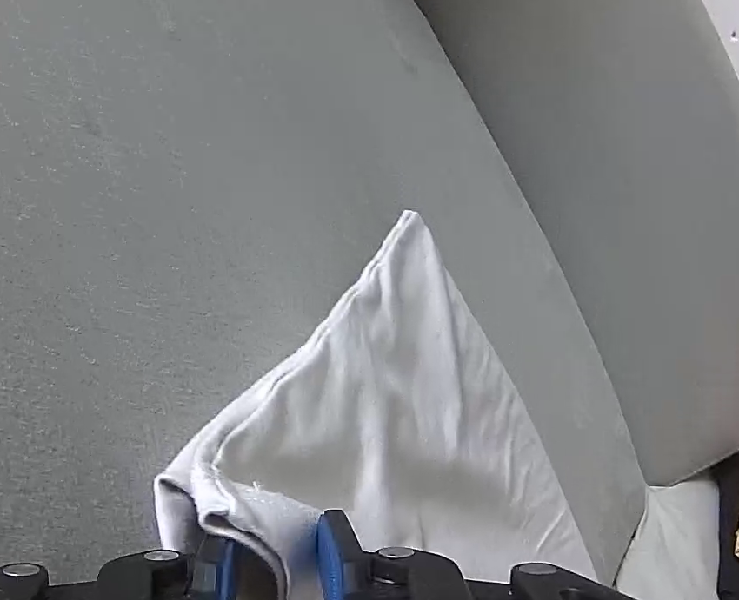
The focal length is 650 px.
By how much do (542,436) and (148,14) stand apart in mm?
334

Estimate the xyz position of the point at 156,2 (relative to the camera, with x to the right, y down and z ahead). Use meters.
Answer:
(-0.080, -0.121, 0.230)

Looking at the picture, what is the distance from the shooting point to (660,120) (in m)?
0.550

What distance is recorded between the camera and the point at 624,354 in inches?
24.14

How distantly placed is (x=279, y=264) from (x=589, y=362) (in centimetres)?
39.7

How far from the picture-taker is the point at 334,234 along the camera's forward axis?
0.899 ft

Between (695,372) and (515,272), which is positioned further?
(695,372)

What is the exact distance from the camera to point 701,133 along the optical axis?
0.552 meters

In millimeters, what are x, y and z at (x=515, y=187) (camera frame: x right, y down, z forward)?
(120, -93, 520)

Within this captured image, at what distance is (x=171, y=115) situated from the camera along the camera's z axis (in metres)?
0.215

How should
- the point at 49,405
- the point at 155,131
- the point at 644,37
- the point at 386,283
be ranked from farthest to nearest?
the point at 644,37
the point at 386,283
the point at 155,131
the point at 49,405

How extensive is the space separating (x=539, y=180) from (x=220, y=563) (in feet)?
1.717

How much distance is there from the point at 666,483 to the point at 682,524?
59 millimetres

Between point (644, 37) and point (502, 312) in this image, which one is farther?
point (644, 37)

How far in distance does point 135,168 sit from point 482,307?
9.60 inches

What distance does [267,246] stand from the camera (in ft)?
0.762

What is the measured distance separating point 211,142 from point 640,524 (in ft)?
1.874

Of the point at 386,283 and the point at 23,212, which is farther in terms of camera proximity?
the point at 386,283

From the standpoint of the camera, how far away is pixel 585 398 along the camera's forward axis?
1.687 feet

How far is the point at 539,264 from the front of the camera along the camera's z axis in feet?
1.668

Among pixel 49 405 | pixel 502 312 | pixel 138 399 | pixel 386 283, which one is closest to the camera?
pixel 49 405

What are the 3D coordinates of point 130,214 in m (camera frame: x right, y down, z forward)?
(-0.071, -0.027, 0.184)

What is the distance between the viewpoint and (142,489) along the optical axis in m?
0.152
